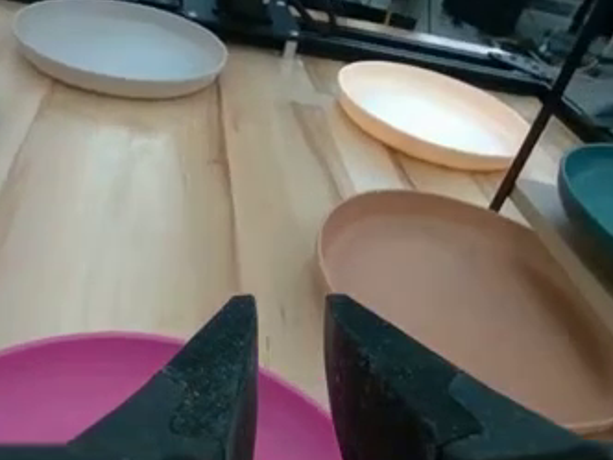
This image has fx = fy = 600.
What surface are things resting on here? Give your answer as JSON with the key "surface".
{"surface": "light wooden tabletop"}
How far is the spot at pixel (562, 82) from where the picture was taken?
0.40 meters
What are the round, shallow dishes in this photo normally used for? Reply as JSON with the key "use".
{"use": "serving or holding food"}
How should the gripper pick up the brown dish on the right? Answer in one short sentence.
Grip it gently by its raised rim and keep it level as you lift.
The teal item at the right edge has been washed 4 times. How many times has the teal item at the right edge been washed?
4 times
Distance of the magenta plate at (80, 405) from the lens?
0.23 meters
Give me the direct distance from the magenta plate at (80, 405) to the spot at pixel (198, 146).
0.23 meters
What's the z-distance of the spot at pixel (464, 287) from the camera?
0.38 meters
